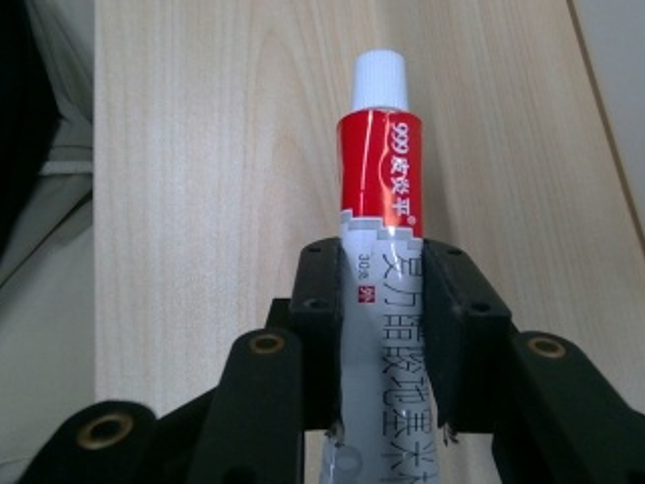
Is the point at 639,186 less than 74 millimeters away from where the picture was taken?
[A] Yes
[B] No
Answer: B
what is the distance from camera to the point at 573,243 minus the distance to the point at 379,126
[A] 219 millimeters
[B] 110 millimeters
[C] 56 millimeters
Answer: C
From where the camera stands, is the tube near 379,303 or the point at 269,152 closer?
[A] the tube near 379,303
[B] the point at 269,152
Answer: A
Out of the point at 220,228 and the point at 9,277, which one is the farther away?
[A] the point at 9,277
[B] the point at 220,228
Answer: A
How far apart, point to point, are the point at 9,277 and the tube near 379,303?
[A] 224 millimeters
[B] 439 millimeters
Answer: A
